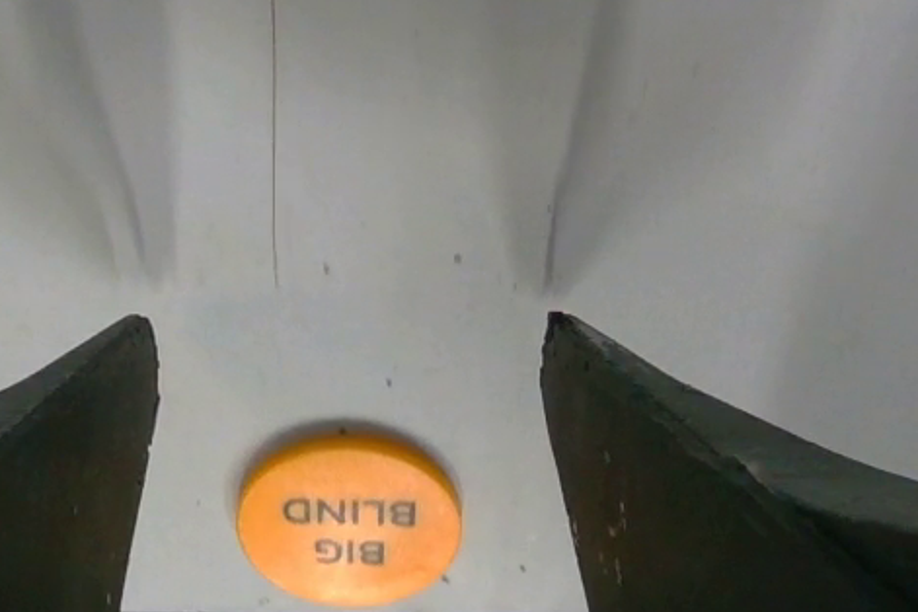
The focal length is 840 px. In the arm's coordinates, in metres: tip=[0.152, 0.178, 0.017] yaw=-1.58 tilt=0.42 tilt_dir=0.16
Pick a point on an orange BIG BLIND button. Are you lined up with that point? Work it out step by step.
Orange BIG BLIND button: at (347, 517)
Spot straight below the gripper: (352, 312)
Gap right in the image ~ -0.001 m
Gap up in the image ~ -0.049 m
Image right, in the arm's axes = (cos(yaw), sin(yaw)) = (cos(-1.58), sin(-1.58)) = (-0.009, -1.000)
Image up, in the arm's axes = (-sin(yaw), cos(yaw)) = (1.000, -0.009)
Move = gap right * image right + gap up * image up = -0.001 * (-0.009, -1.000) + (-0.049) * (1.000, -0.009) = (-0.049, 0.001) m
Goal = tip + move = (0.152, 0.178) + (-0.049, 0.001) = (0.103, 0.179) m
Distance to move = sqrt((-0.049)**2 + 0.001**2) = 0.049 m
Lined up (within 0.02 m)? 0.049 >= 0.02, so no
